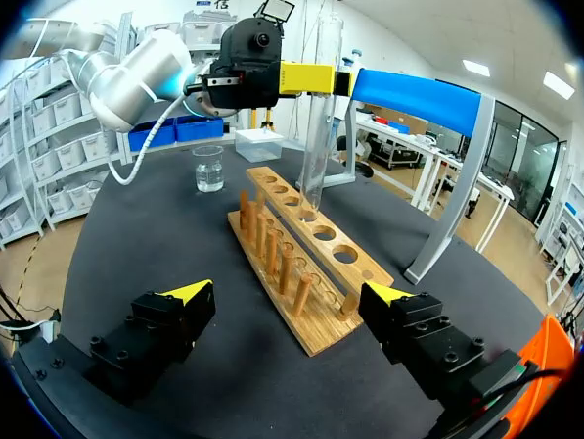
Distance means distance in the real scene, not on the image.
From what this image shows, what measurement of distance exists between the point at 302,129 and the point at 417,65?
3.57 meters

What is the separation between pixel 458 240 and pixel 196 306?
0.47 metres

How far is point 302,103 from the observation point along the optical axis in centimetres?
240.9

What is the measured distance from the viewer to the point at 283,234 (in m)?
0.29

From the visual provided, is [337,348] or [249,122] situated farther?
[249,122]

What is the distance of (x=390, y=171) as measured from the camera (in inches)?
115.75

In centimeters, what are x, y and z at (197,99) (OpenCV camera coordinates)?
(-13.0, -16.3, 22.6)

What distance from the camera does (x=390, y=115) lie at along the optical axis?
2650mm

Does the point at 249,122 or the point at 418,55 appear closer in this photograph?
the point at 249,122

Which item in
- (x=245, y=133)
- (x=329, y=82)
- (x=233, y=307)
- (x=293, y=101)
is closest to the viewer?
(x=329, y=82)

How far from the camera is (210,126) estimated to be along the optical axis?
4.902ft

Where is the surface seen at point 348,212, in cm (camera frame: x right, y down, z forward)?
(10.8, -1.4, 38.3)

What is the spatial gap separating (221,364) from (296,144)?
621mm

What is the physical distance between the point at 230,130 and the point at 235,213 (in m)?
1.71

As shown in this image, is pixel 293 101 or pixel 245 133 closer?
pixel 245 133

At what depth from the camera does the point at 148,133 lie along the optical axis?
1.24 meters

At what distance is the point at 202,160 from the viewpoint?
0.35 meters

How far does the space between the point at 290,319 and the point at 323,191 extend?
12.25 inches

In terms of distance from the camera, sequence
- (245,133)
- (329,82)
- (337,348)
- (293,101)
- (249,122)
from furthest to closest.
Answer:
(293,101), (249,122), (245,133), (337,348), (329,82)

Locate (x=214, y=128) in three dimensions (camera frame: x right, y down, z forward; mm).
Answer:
(-647, -753, 1524)

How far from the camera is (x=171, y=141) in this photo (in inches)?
54.84

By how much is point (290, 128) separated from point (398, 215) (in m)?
2.45

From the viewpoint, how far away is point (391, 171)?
2.94 m
